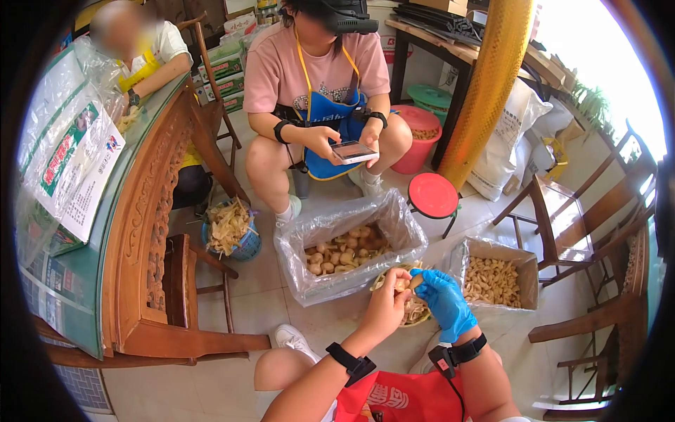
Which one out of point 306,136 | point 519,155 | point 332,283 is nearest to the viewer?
point 306,136

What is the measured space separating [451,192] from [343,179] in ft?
1.708

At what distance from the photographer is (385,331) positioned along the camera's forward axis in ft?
0.964

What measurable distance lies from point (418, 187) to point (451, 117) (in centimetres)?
39.9

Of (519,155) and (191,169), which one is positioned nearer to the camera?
(191,169)

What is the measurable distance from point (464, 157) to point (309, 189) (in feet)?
2.450

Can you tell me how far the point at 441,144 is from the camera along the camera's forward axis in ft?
3.446

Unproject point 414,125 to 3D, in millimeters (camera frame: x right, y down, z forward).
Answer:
(355, -414, 962)

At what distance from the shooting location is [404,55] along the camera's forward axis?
105.4 centimetres

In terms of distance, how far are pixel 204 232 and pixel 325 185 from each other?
0.621 m

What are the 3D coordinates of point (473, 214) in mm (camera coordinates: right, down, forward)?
(721, 25, 1032)

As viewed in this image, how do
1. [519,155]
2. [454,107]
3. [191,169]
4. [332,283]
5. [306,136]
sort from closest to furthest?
[306,136] < [332,283] < [191,169] < [454,107] < [519,155]

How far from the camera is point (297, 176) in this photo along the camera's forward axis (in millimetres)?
1025

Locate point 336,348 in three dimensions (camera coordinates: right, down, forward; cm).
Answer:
(-1.0, 21.9, 29.0)

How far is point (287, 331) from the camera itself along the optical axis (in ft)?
2.316

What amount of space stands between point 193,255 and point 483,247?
0.996 metres

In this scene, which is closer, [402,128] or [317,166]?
[402,128]

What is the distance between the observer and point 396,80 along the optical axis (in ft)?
4.007

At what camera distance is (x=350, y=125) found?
0.730m

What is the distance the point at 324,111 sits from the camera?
0.665m

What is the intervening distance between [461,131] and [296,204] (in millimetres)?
780

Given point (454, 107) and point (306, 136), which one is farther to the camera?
point (454, 107)

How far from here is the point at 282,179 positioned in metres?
0.671
